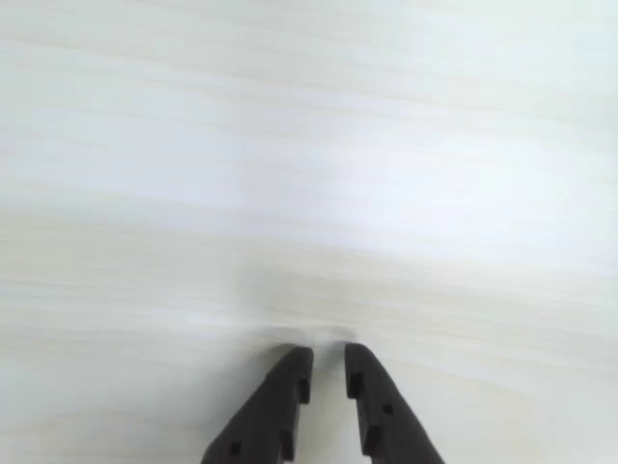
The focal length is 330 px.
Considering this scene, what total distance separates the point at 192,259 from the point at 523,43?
150mm

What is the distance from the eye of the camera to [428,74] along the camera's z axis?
0.412ft

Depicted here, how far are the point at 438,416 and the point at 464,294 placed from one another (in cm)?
4.8

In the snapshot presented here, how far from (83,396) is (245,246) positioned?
8.2 cm

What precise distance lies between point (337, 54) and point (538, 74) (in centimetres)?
7.8

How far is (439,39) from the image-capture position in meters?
0.125

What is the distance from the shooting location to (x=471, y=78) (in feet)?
0.414

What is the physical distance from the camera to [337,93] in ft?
0.409

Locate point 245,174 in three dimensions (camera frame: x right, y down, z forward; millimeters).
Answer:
(-13, -30, 124)

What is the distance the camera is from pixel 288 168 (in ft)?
0.409

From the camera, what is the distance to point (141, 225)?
0.406 ft

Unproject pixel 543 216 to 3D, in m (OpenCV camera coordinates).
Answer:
(0.100, -0.014, 0.128)

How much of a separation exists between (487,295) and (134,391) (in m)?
0.138

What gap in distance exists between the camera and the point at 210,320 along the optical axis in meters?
0.126

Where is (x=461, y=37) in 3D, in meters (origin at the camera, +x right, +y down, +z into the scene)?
(0.067, -0.081, 0.126)

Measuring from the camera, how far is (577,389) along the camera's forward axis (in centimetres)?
13.1

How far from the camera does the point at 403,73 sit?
0.411 ft

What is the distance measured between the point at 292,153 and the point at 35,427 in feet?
0.462
